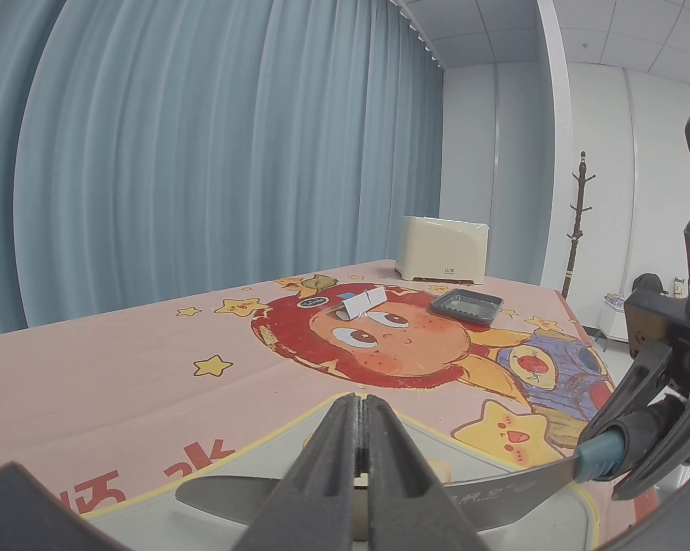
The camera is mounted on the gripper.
| the spot at pixel (x=228, y=95) depth | 785 millimeters. |
| the spot at pixel (x=240, y=419) z-depth | 159 millimeters. |
| true distance the spot at pixel (x=427, y=176) to the spot at pixel (x=240, y=419) | 2603 millimeters. |
| distance from the spot at pixel (x=172, y=384) to the spot at pixel (x=375, y=361) | 191 millimeters. |
| shallower of the spot at pixel (x=427, y=176) and the spot at pixel (x=375, y=361) | The spot at pixel (x=375, y=361). |
| the spot at pixel (x=343, y=240)/the spot at pixel (x=538, y=347) farther from lens | The spot at pixel (x=343, y=240). |
| the spot at pixel (x=172, y=384) camera range | 180 millimeters. |
